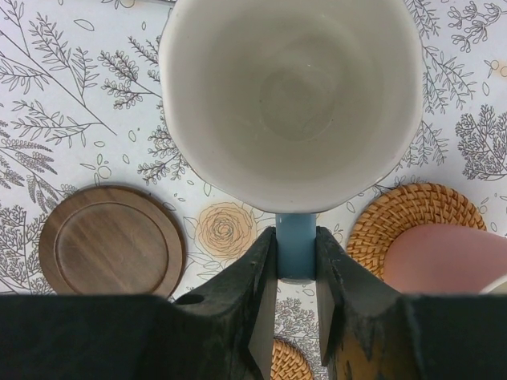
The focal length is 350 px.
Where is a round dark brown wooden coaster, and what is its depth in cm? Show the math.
Position in the image: (111, 240)
Endpoints: (40, 238), (183, 242)
Size in pixels = √((183 − 40)² + (242 − 238)²) = 143 px
True size ≈ 8.8 cm
Distance = focal length × true size / size in pixels = 350 × 8.8 / 143 = 21.5 cm
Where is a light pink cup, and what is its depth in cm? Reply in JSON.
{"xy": [444, 259], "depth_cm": 17.4}
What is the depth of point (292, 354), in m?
0.250
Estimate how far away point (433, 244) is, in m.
0.193
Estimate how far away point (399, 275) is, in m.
0.206
